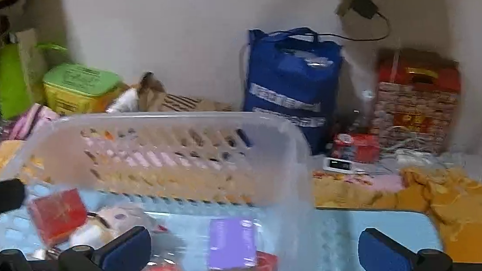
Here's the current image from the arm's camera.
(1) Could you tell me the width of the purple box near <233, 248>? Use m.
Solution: ~0.036 m
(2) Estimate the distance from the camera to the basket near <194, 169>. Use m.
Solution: ~0.343 m
